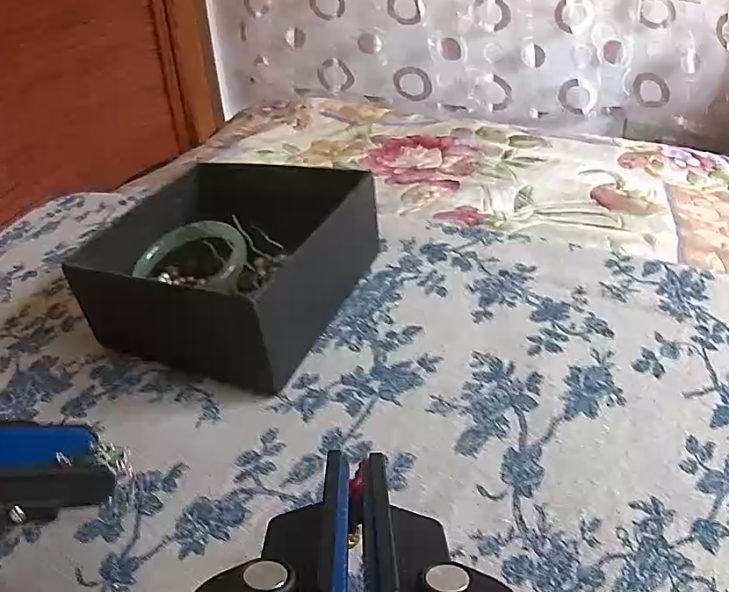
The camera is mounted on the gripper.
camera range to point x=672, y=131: 70 inches
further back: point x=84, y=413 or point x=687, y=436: point x=84, y=413
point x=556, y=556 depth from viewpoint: 7 inches
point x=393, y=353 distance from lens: 10 inches
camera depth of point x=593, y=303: 11 inches
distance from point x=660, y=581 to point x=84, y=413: 11 inches
